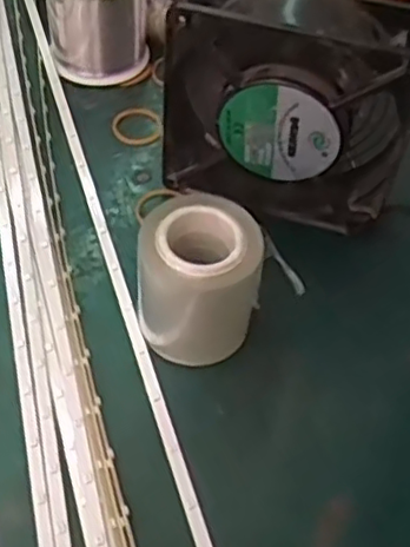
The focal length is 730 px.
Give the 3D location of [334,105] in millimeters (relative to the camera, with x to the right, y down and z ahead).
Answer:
(60, -78, 336)

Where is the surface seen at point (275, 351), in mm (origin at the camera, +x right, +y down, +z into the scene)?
(34, 38, 360)

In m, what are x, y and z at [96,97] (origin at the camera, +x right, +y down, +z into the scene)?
(-0.069, -0.111, 0.457)

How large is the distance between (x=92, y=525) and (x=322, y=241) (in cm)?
19.0

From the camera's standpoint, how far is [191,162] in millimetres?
397

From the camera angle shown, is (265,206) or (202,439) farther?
(265,206)

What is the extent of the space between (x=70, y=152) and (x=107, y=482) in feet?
0.65

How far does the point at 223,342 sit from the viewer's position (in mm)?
340

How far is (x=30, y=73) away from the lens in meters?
0.46

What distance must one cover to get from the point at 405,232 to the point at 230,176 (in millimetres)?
100

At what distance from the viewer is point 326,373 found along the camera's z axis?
35.6cm

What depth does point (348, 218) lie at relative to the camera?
39.1 cm

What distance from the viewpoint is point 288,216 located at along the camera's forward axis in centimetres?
40.2

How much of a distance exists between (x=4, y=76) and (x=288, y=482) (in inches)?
11.96

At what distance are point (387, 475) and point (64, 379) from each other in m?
0.15

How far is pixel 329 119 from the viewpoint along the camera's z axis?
34.1 centimetres

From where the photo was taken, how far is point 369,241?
0.40 m

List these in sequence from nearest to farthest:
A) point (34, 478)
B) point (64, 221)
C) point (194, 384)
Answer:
point (34, 478) → point (194, 384) → point (64, 221)

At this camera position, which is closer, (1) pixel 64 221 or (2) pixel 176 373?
(2) pixel 176 373

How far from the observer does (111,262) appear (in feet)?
1.23

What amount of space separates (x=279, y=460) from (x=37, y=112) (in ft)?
0.82

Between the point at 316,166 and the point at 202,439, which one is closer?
the point at 202,439

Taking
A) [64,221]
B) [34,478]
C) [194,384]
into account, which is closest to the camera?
[34,478]
